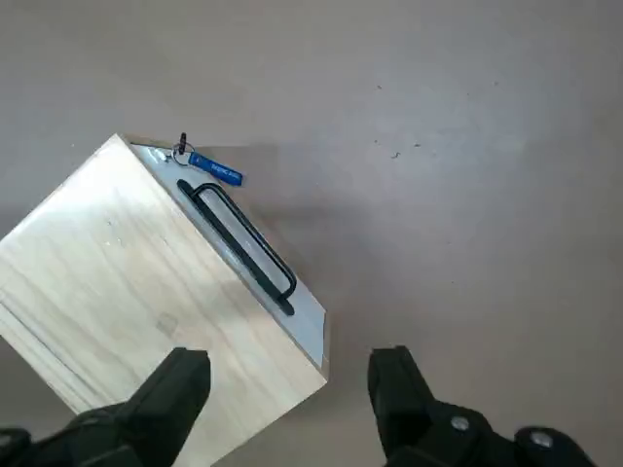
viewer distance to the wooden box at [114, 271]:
405 mm
